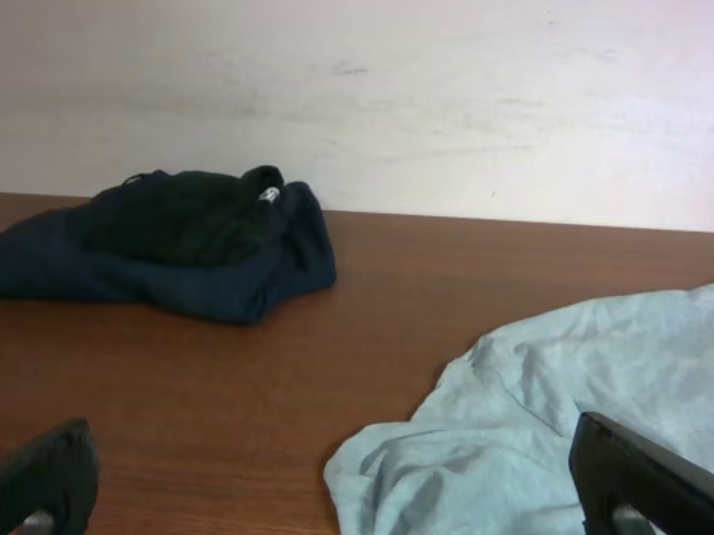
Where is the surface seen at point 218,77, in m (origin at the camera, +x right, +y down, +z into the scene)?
(-0.160, -0.220, 0.557)

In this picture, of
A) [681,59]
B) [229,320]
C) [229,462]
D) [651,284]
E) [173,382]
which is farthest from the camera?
[681,59]

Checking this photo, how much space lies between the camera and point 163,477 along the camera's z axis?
0.27 meters

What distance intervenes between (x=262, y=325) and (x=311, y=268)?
0.266 ft

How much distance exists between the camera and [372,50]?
53.6 cm

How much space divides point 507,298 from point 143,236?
1.104 feet

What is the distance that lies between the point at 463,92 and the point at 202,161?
0.33 metres

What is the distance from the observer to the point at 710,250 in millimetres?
567

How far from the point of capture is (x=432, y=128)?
574 mm

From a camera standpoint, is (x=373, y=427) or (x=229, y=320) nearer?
(x=373, y=427)

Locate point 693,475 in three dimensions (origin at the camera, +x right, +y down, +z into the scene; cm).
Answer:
(4.7, 2.9, 6.9)

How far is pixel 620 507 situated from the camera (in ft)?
0.27

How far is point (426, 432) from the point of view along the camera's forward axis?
0.986 ft

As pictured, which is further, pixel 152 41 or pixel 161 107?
pixel 161 107

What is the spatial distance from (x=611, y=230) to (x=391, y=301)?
0.33 m

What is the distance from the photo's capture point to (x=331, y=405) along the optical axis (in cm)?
33.1

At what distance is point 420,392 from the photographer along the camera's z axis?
0.34 metres

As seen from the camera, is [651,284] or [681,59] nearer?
[651,284]

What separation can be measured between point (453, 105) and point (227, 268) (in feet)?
1.07

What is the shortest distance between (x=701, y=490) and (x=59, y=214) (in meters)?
0.51

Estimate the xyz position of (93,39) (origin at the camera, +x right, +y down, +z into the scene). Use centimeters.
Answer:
(-30.2, -26.1, 54.3)

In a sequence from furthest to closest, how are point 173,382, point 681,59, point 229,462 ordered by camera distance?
point 681,59 → point 173,382 → point 229,462

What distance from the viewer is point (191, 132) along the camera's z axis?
0.59m
